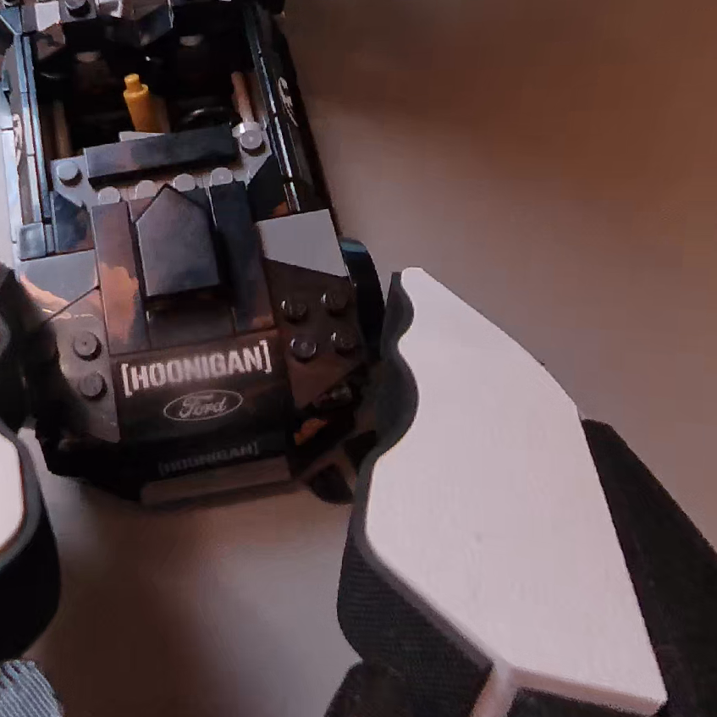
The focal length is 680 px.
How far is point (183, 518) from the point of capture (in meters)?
0.146

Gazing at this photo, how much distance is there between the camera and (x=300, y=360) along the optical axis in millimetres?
131

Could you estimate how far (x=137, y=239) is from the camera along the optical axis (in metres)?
0.127

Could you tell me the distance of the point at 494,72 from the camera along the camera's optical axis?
0.619 feet

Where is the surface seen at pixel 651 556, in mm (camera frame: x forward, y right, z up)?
(81, 29, -20)

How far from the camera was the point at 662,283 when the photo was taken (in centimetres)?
18.0

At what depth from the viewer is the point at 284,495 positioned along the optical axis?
0.152 m

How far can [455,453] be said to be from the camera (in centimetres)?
8.9

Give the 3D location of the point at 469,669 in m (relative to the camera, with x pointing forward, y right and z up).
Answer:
(0.068, 0.009, -0.028)

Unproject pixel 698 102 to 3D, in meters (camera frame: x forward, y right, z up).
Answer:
(0.195, 0.083, 0.067)

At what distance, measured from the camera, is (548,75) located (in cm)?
19.1

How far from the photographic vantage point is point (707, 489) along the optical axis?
0.169 metres
